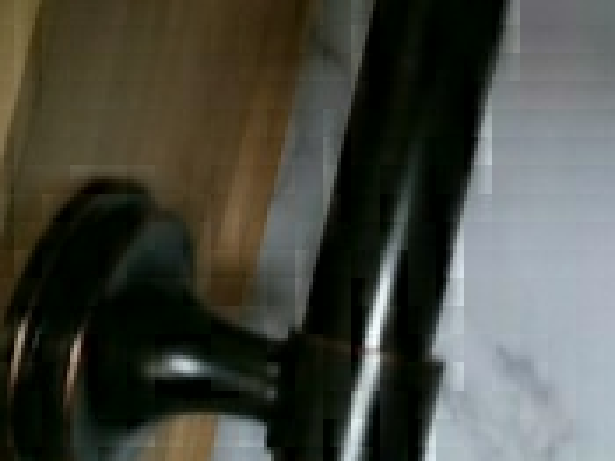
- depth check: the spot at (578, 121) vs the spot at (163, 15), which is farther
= spot at (578, 121)
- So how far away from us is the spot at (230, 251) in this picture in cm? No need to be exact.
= 23
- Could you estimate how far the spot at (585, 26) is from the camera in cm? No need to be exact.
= 25
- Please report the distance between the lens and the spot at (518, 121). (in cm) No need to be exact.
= 25
